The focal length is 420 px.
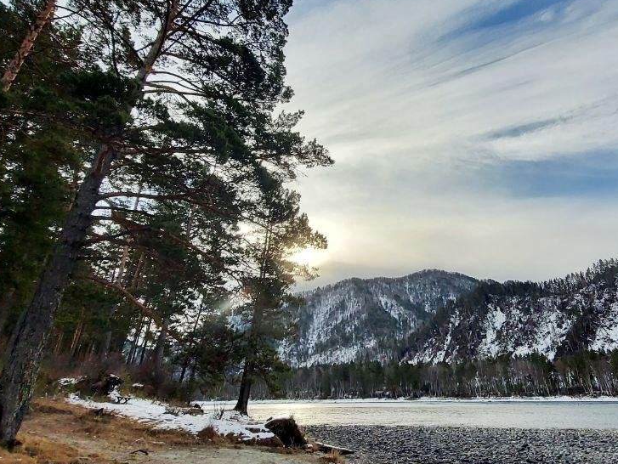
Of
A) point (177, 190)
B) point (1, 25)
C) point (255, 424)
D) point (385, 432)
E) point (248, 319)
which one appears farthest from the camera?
point (385, 432)

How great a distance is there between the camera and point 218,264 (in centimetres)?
1250

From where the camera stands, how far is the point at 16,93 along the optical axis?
10573 millimetres

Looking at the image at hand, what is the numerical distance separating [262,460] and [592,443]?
2009 cm

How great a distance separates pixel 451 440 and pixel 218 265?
2193 cm

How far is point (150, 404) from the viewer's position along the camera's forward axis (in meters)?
24.3

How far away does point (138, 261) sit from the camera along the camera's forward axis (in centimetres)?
3034

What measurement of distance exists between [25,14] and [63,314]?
16.7 metres

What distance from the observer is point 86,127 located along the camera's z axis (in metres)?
10.9

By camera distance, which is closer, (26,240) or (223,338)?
(223,338)

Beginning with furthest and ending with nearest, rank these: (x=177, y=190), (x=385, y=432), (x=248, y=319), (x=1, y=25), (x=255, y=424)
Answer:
1. (x=385, y=432)
2. (x=248, y=319)
3. (x=255, y=424)
4. (x=1, y=25)
5. (x=177, y=190)

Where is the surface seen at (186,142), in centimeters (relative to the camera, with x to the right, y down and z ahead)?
(-290, -237, 1136)

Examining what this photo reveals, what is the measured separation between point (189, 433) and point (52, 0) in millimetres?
15724

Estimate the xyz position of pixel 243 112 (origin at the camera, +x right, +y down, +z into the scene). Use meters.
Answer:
(-1.74, -3.60, 12.71)

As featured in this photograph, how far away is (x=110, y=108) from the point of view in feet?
33.3

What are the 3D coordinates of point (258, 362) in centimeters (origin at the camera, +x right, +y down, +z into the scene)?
(-174, 530, 1939)

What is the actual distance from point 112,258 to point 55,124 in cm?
1098

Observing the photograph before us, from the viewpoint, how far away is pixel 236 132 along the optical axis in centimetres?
1227

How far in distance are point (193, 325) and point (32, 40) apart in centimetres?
1108

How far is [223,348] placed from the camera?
1384 centimetres

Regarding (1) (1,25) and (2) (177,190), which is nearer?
(2) (177,190)

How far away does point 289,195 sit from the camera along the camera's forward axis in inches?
555

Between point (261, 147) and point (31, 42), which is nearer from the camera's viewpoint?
point (261, 147)
